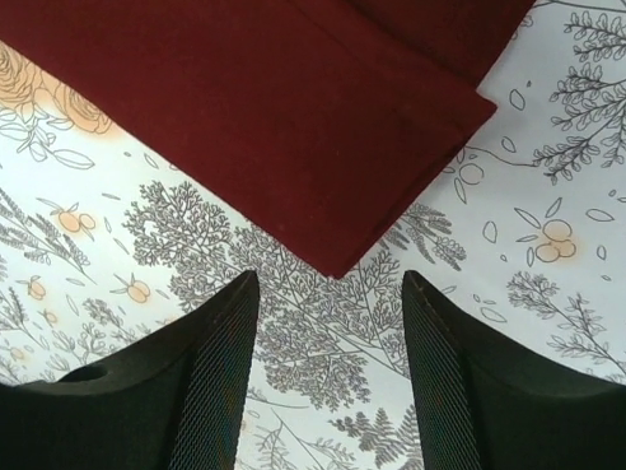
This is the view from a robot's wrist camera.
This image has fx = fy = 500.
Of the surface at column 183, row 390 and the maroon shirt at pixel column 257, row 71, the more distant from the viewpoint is the maroon shirt at pixel column 257, row 71.
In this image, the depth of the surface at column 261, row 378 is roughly 26.3 centimetres.
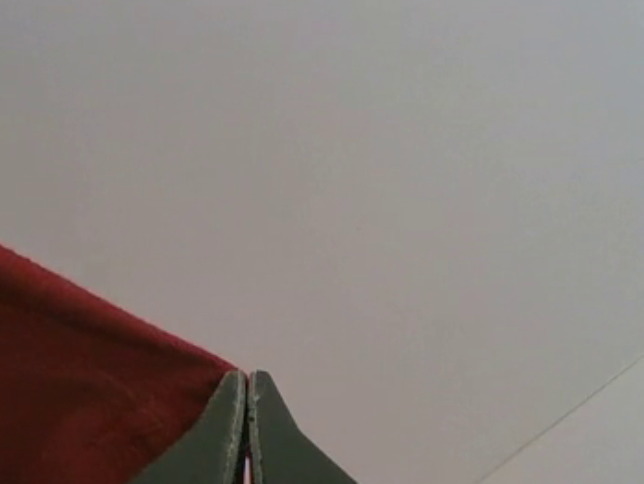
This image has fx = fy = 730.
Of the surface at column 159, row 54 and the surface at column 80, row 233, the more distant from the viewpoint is the surface at column 80, row 233.
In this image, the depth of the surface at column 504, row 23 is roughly 37.7 centimetres.
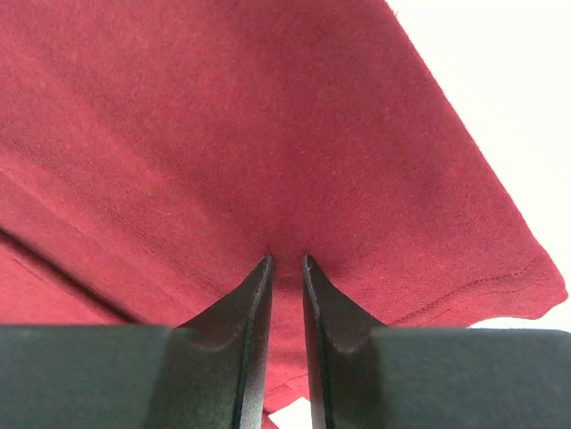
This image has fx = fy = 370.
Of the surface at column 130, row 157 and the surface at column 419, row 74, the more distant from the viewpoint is the surface at column 130, row 157.
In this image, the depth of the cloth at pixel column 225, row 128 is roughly 11.9 centimetres.
